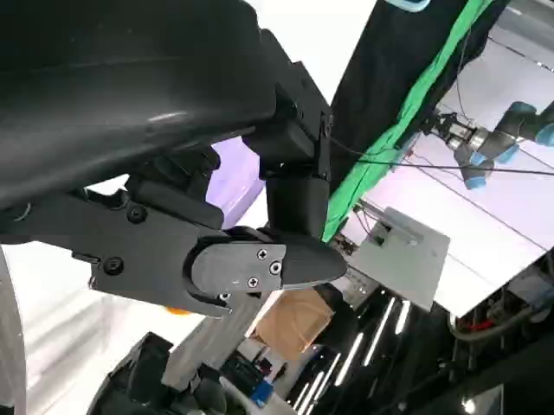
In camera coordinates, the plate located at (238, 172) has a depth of 1.4 feet.
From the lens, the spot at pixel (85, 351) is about 1.2 feet away.
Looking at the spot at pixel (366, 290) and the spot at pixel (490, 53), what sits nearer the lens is the spot at pixel (490, 53).
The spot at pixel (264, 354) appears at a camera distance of 21.2 feet.
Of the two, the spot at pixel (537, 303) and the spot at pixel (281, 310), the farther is the spot at pixel (537, 303).
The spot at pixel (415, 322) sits 16.4 feet from the camera.
